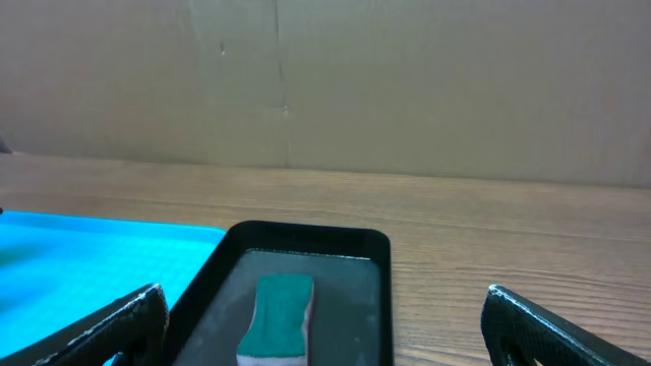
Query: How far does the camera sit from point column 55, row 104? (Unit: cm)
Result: About 70.5 centimeters.
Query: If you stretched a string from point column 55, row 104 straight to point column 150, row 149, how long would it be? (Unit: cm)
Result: About 22.8 centimeters.
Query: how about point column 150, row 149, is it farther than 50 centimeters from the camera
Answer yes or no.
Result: Yes.
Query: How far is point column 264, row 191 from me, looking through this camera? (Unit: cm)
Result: About 56.9 centimeters.
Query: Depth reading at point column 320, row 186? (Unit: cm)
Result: About 58.1 centimeters.
